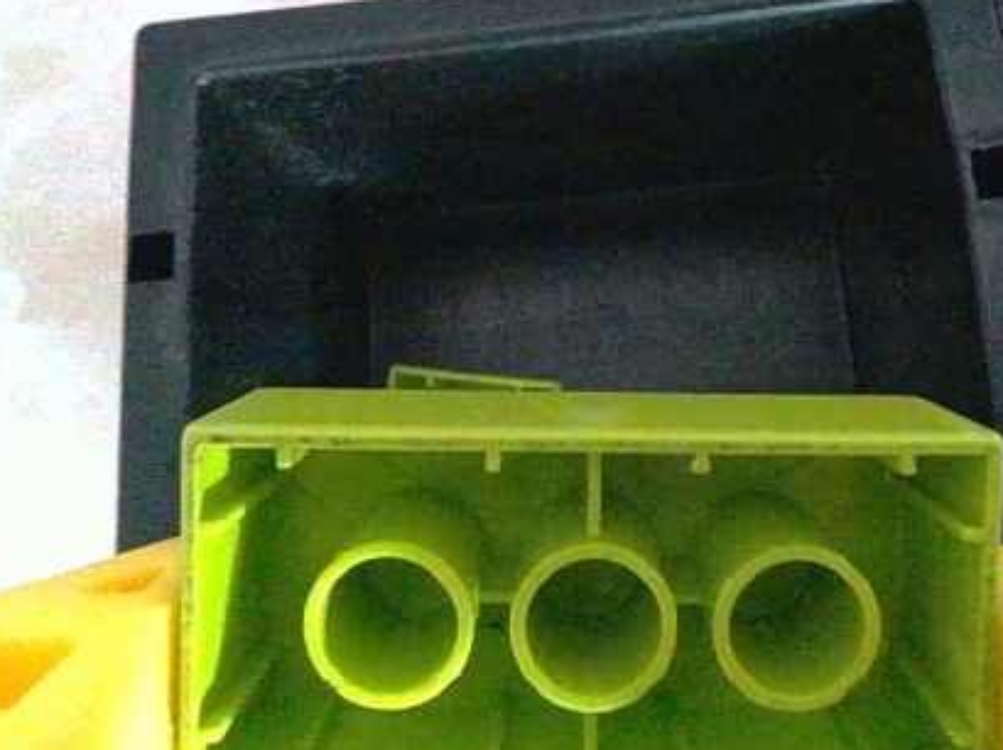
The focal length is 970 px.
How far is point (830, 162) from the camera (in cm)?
18.6
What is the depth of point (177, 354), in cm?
12.6
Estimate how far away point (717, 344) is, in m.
0.20
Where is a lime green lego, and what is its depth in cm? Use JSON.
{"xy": [491, 604], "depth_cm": 8.2}
